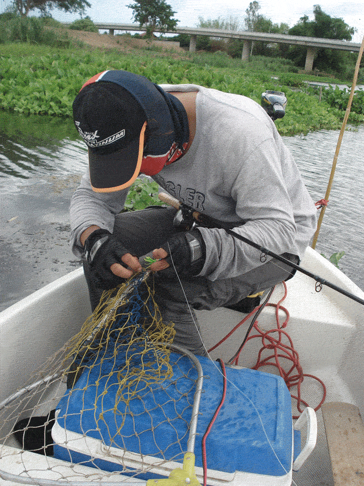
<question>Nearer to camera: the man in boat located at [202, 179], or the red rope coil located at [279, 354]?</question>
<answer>Pretty sure it's the man in boat.</answer>
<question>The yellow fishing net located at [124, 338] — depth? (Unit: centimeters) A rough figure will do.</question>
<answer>About 172 centimeters from the camera.</answer>
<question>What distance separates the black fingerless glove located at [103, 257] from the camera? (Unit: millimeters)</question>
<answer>Looks like 1696 millimeters.</answer>
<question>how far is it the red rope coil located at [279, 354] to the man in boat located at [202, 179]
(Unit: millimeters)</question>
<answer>It's about 737 millimeters.</answer>
